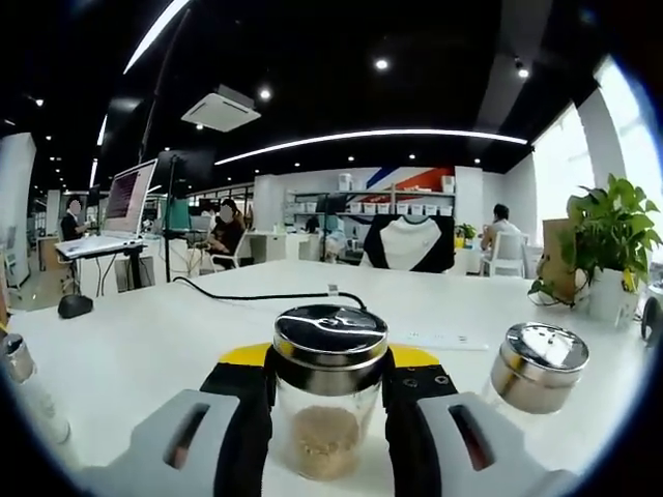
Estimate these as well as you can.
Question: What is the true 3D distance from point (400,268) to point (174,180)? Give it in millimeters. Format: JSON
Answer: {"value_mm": 1739}

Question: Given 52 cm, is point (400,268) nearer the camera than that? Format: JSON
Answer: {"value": false}

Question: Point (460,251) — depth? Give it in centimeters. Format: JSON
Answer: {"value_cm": 218.5}

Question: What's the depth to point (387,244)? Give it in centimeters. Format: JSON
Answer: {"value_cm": 103.8}

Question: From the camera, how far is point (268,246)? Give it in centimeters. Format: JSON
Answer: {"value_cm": 334.4}

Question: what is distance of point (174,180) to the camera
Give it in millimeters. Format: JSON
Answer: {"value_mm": 1376}

